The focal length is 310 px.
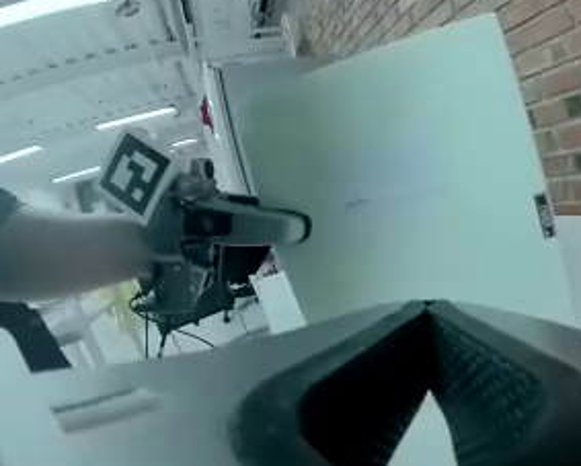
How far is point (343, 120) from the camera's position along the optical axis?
0.763 ft

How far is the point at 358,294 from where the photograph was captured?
0.883 ft

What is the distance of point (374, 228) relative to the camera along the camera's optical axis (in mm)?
245

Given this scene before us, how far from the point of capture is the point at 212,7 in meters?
2.33

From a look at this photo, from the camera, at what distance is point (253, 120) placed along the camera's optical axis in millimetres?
277

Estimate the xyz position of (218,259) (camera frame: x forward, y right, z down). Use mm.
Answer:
(328, -69, 26)

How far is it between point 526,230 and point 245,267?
10.58 inches

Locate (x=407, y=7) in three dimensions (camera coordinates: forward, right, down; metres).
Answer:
(0.749, 0.312, -0.693)

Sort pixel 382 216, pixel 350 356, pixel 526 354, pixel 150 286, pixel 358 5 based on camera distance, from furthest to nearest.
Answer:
1. pixel 358 5
2. pixel 150 286
3. pixel 382 216
4. pixel 350 356
5. pixel 526 354

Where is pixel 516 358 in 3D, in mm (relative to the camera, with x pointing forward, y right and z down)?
(64, 51, 35)

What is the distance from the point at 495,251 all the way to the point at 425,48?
165mm

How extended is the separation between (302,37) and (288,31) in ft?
0.32

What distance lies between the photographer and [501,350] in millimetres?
70

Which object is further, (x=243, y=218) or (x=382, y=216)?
(x=243, y=218)

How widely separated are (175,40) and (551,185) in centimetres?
396.4

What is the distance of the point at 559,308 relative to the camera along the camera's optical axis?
0.19 metres

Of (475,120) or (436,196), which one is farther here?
(436,196)

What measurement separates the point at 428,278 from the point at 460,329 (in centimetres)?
15.3

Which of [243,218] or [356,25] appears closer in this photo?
[243,218]

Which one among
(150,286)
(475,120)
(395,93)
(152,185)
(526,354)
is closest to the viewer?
(526,354)

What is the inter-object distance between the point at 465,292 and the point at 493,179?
0.305 ft

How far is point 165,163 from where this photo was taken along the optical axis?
270 millimetres

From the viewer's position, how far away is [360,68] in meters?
0.21
